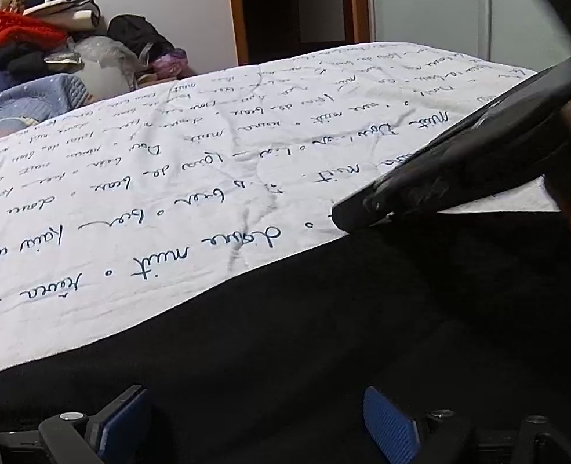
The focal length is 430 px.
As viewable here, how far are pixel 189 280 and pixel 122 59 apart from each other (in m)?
2.192

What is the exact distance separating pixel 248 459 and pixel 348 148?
0.289m

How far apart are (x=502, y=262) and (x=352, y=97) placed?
0.344m

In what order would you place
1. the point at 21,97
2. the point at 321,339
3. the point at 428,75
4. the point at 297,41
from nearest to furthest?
the point at 321,339
the point at 428,75
the point at 21,97
the point at 297,41

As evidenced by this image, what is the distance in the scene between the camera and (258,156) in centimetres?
36.0

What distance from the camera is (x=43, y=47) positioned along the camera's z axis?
1754mm

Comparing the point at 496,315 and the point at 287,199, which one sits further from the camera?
the point at 287,199

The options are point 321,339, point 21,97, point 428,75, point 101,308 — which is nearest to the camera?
point 321,339

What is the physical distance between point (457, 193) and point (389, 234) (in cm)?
6.5

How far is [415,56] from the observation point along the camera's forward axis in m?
0.644

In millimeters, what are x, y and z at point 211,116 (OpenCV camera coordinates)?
(-82, -133, 477)

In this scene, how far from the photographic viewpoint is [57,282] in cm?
23.2

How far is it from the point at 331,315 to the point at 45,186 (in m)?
0.321

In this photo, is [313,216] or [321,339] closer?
[321,339]

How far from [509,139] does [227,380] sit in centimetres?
12.3

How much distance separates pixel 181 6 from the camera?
7.710 ft

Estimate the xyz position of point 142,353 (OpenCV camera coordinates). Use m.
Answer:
(-0.052, 0.044, 0.149)

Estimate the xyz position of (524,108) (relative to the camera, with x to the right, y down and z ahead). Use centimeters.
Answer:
(7.5, -4.1, 11.9)

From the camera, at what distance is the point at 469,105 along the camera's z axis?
434 millimetres

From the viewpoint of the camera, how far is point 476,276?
184 millimetres

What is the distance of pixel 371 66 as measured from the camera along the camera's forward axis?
2.016 feet

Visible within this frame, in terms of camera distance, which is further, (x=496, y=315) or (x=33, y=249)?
(x=33, y=249)

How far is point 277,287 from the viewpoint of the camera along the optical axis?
173 millimetres
